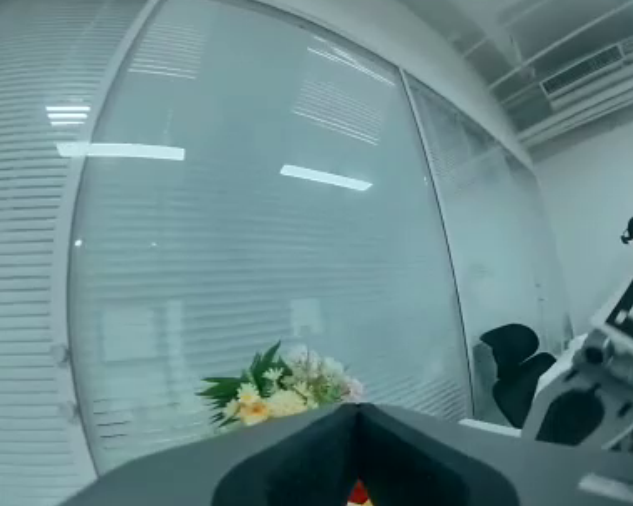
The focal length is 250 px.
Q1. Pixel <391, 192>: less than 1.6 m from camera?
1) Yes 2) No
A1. 1

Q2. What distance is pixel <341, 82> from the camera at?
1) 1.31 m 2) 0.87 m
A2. 2

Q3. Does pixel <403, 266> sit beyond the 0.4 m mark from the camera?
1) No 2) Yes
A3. 2

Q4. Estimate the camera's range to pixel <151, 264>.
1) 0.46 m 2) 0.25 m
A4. 1

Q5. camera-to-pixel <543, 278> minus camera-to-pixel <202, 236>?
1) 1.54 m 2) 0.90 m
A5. 2

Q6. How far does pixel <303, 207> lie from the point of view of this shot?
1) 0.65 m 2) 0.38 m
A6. 1

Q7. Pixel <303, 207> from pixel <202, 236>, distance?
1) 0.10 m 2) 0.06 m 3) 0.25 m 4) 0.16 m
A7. 3

